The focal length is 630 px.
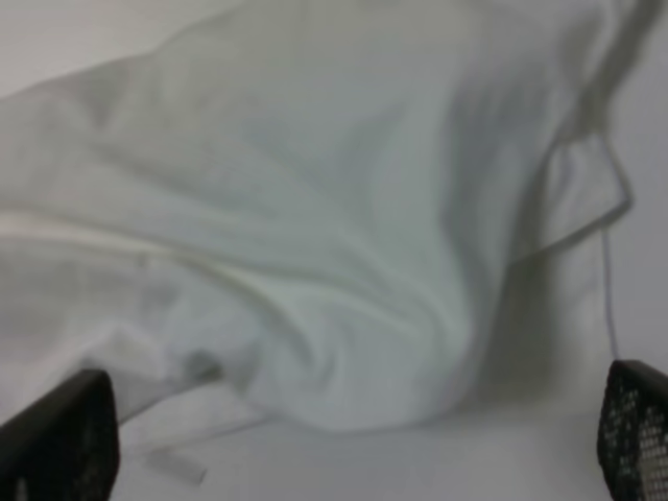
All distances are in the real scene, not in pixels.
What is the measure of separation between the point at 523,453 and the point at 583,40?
0.187 m

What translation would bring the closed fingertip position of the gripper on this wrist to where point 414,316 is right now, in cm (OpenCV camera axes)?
(3.4, -0.2, 17.4)

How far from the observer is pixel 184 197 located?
30.5 centimetres

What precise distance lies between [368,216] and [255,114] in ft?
0.239

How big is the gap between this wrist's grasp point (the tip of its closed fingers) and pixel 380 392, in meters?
0.181

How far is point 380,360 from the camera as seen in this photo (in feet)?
0.971

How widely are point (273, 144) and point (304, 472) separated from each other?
0.515ft

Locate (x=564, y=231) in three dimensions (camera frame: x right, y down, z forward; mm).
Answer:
(104, -11, 284)

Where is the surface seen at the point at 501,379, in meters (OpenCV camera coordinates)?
(0.078, 0.057, 0.289)

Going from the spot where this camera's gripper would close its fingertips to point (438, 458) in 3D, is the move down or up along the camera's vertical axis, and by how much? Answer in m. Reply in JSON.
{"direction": "down", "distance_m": 0.064}

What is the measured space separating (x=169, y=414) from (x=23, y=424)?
0.728ft

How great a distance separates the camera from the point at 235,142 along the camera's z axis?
0.302m

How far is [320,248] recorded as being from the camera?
298 millimetres

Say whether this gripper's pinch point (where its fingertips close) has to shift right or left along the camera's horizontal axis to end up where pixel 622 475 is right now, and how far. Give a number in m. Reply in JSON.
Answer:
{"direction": "right", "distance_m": 0.047}

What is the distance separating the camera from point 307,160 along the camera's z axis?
298mm

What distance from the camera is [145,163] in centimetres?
30.7

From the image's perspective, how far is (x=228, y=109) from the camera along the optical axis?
11.88 inches

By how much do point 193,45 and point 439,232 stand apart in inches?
5.79

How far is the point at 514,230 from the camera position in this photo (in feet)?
0.940

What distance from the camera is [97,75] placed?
0.309m

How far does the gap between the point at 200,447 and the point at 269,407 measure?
4.0 cm

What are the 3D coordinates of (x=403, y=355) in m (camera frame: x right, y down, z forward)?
(0.034, 0.047, 0.294)
